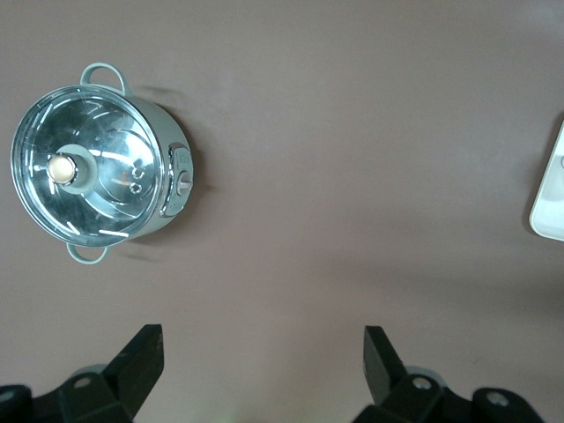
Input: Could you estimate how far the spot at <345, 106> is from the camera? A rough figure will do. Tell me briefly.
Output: About 59 cm.
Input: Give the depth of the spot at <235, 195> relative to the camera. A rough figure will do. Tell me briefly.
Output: It's 63 cm away.
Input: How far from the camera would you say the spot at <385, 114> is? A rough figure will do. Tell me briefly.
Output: Close to 59 cm.
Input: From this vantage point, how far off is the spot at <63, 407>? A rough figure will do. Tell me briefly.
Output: About 10 cm.
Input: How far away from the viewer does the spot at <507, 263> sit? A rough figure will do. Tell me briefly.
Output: It's about 60 cm away.
